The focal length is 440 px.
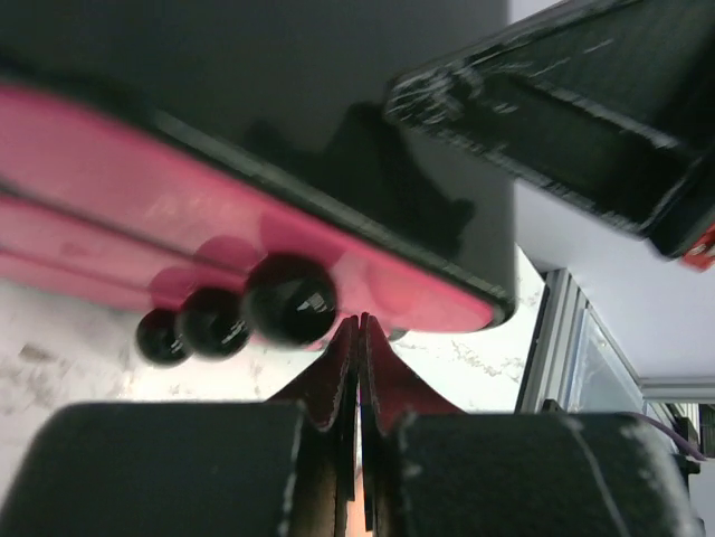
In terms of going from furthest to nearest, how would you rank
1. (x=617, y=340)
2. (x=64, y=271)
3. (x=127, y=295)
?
(x=617, y=340) → (x=127, y=295) → (x=64, y=271)

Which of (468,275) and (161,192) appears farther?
(468,275)

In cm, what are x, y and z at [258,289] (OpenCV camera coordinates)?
(-3.1, 0.5, 12.8)

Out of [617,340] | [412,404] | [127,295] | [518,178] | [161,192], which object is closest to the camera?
[412,404]

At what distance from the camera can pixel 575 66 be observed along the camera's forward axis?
0.111 meters

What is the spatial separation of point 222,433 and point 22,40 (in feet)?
0.285

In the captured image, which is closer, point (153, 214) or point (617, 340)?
point (153, 214)

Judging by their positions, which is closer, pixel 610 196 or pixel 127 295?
pixel 610 196

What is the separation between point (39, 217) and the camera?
0.420ft

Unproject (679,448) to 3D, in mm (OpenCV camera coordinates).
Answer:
(298, 168, 410)

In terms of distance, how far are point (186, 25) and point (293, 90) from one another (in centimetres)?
2.9

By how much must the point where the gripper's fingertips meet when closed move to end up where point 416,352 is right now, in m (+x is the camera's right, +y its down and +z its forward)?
(0.048, 0.055, 0.245)

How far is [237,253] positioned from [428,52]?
0.105 m

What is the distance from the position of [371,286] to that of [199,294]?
7.2 cm

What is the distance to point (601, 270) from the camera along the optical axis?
62.4cm

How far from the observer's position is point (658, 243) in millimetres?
115

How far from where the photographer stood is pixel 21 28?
0.079m

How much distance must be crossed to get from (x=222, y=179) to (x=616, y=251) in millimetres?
619

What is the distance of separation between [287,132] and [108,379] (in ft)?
0.627

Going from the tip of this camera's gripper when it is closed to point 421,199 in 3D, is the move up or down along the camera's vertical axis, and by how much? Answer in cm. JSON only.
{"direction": "up", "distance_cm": 4.1}

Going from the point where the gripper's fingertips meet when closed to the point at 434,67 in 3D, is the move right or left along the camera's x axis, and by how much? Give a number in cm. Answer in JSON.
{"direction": "right", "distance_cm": 2.1}

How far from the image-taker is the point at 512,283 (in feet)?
0.560

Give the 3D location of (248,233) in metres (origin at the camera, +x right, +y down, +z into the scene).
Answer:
(-0.032, -0.010, 0.123)

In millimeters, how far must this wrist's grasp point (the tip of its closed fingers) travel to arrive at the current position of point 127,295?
120

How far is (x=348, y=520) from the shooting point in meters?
0.079

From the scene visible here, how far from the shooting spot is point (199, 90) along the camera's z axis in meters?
0.097

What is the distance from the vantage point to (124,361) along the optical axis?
0.778 ft
